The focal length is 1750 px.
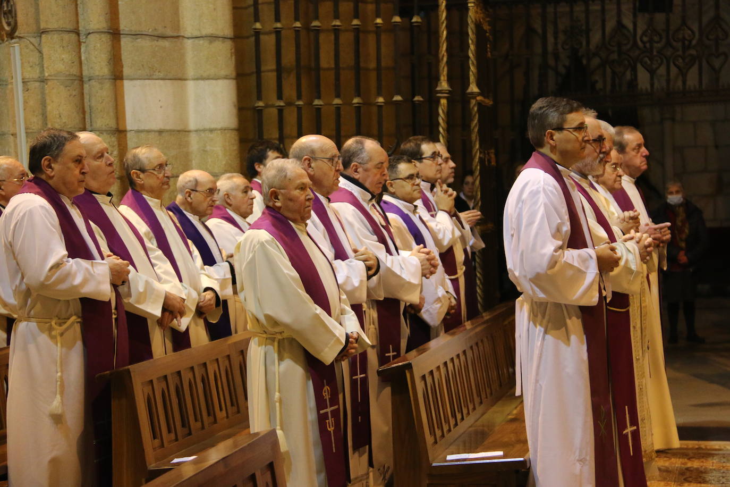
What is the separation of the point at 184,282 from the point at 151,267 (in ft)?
2.53

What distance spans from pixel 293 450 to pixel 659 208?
37.6ft

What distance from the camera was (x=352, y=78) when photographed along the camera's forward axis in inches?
599

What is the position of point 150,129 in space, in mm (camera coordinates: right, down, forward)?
(-1715, -905, 13929)

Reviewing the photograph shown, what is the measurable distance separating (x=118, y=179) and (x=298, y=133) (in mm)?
1453

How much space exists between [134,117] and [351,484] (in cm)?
593

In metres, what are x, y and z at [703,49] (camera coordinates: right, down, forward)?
(2.79, -1.60, 14.42)

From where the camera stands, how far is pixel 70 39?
13.4 metres

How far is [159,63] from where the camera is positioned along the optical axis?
550 inches

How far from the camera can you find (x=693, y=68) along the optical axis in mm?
22822

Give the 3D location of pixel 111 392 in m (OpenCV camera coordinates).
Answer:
(-1.13, 0.66, 7.78)

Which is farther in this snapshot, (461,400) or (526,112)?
(526,112)

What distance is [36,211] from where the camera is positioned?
771cm

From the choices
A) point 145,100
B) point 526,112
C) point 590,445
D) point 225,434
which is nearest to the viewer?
point 590,445

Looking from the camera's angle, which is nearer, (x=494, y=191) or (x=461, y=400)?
(x=461, y=400)

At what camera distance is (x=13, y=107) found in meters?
13.6

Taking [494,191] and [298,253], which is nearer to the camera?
[298,253]

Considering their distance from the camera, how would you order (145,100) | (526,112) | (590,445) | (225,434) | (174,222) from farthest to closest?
1. (526,112)
2. (145,100)
3. (174,222)
4. (225,434)
5. (590,445)

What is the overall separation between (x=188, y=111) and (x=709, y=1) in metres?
10.1

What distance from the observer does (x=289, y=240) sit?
754cm

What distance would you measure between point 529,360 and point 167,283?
2.60m

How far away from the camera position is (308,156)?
357 inches

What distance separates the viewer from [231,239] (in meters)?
11.9
